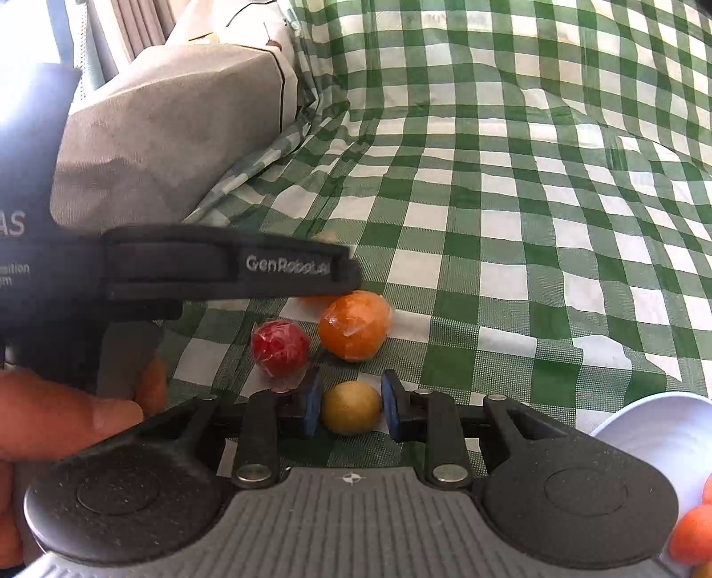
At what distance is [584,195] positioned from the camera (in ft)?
0.831

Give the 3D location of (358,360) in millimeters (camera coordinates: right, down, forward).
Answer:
(4, 34, 177)

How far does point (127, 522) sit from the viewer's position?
3.5 cm

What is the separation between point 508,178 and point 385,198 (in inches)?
4.90

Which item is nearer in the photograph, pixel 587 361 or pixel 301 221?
pixel 587 361

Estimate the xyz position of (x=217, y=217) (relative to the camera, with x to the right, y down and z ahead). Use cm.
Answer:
(-11.6, -6.9, 26.5)

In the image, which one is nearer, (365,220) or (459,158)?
(365,220)

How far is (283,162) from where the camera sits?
334mm

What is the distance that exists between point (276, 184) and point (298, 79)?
7.48 inches

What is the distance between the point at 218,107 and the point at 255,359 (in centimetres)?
23.8

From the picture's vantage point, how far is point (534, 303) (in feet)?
0.634

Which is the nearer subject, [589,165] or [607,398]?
[607,398]

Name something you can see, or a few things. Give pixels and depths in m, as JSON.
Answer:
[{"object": "red fruit", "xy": [281, 348], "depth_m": 0.171}, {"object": "yellow fruit", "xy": [350, 407], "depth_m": 0.131}]

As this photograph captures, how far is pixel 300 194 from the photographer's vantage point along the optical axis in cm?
29.4

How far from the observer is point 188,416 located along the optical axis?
0.077m

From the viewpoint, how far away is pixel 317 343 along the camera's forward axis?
0.643ft

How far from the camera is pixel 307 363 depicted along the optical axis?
7.35 inches

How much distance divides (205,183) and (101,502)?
0.286 metres
